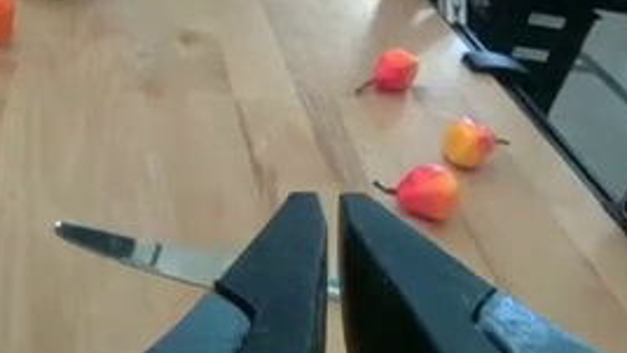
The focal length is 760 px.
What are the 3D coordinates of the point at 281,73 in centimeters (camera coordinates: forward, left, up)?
(53.8, 2.3, 7.4)

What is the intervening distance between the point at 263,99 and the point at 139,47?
9.7 centimetres

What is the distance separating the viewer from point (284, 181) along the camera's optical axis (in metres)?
0.432

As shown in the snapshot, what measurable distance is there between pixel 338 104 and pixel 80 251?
0.233m

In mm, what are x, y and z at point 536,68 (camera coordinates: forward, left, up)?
(897, -259, 127)

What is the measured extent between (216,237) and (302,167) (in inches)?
3.55

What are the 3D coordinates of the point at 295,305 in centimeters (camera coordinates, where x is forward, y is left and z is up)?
(7.3, 0.2, -1.2)

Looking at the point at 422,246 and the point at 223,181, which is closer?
the point at 422,246

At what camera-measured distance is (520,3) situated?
2.803 feet

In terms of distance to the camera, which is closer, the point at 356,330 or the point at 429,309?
the point at 429,309

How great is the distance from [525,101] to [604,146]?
224.5 centimetres

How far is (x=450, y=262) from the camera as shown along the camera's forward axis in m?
0.085

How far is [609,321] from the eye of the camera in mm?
408

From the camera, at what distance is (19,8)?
1.699ft

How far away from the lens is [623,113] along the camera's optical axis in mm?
2962

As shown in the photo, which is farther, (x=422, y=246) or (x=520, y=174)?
(x=520, y=174)

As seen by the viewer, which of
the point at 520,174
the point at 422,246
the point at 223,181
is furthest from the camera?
the point at 520,174

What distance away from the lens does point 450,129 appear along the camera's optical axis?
495mm

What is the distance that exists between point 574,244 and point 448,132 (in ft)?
0.331

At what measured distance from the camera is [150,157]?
417 millimetres

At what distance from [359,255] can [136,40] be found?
46.2cm

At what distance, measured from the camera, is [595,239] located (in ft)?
1.535

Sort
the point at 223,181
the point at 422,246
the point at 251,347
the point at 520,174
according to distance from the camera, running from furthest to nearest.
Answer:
the point at 520,174 → the point at 223,181 → the point at 422,246 → the point at 251,347
